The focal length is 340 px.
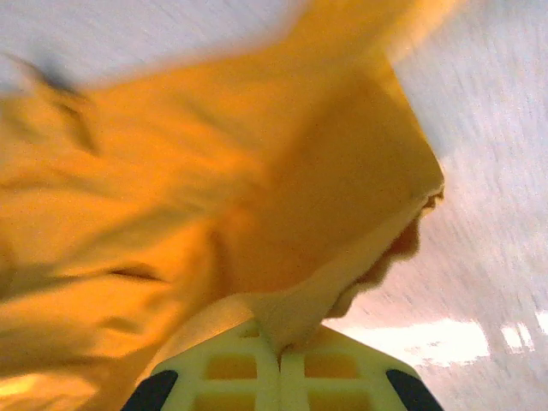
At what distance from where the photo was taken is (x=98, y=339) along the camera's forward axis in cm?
31.1

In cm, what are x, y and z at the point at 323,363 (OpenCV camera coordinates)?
(1.0, 3.3, 7.1)

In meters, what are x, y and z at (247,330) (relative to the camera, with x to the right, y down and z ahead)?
(-0.007, 0.029, 0.080)

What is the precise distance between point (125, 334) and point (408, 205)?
0.266m

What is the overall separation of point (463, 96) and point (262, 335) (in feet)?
0.627

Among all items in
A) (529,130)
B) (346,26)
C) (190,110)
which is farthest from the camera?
(190,110)

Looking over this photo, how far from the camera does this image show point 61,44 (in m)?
0.309

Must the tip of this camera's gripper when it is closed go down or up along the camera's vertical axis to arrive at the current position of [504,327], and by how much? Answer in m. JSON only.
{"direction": "down", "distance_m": 0.040}

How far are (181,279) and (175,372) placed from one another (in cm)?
23.2

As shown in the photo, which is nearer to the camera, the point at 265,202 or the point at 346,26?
the point at 346,26

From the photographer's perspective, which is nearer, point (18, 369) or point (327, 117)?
point (327, 117)

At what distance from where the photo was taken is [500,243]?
0.201m

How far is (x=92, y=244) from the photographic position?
314 millimetres

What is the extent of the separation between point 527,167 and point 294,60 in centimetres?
15.7

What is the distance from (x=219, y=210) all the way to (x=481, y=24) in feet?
0.685

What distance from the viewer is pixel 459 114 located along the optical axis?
19.9cm

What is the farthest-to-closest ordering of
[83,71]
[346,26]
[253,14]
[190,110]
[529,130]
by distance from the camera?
[83,71]
[190,110]
[253,14]
[346,26]
[529,130]

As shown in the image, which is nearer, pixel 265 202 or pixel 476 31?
pixel 476 31

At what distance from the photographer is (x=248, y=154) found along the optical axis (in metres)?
0.253

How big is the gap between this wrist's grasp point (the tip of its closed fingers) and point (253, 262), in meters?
0.163

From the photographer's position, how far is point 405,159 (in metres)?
0.211

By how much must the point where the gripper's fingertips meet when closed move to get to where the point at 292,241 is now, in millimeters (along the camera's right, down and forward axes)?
(11, -12, 147)

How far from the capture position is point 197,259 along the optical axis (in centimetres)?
27.8

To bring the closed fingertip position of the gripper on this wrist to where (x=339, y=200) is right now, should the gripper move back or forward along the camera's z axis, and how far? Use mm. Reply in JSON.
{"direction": "forward", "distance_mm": 133}

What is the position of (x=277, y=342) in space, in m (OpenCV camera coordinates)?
(0.001, 0.029, 0.073)

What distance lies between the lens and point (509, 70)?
18.7 centimetres

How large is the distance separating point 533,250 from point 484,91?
0.098m
